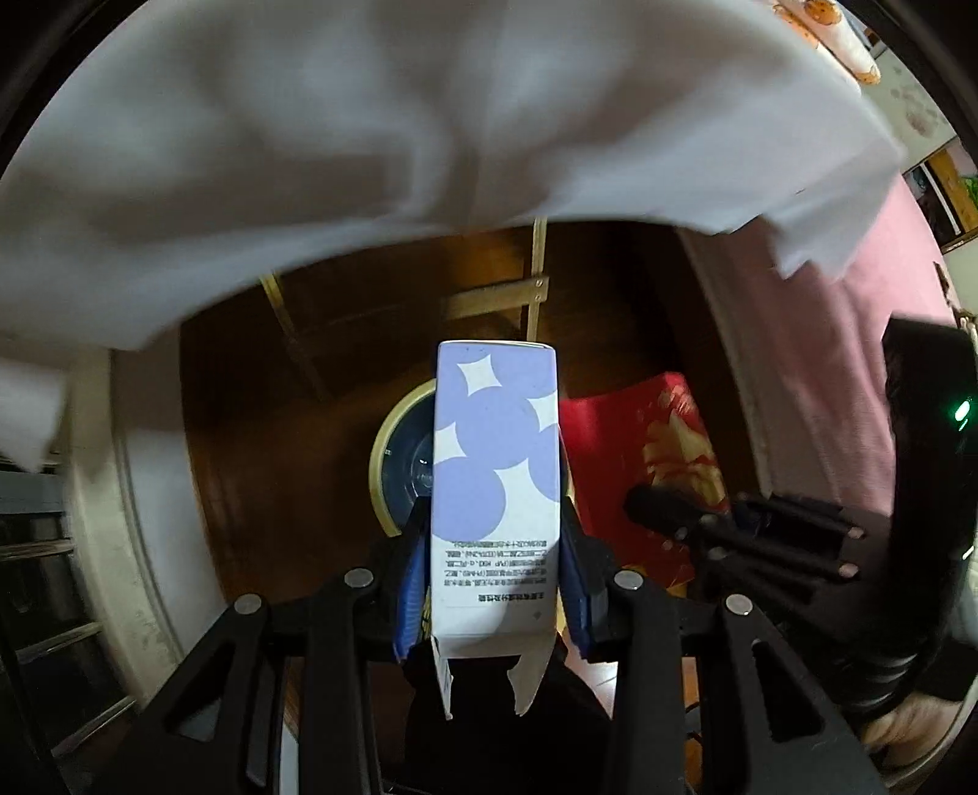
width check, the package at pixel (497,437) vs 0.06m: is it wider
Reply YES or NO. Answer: NO.
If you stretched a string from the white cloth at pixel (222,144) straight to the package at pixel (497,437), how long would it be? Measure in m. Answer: That's roughly 0.121m.
